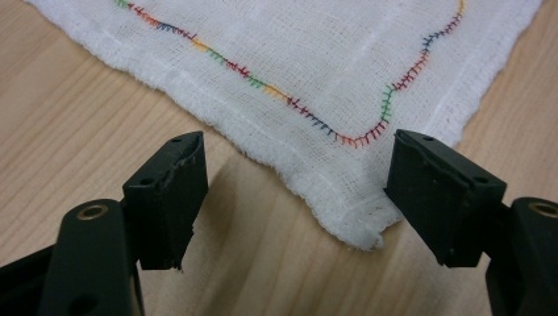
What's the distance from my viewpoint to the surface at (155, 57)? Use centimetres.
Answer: Depth: 12.8cm.
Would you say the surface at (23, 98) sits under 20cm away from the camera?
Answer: Yes
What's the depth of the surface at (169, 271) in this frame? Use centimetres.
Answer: 9.7cm from the camera.
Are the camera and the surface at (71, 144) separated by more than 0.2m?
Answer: No
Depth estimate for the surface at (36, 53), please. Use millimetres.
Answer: It's about 131mm away.
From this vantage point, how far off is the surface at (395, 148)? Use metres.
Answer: The camera is 0.089m from the surface at (395, 148).
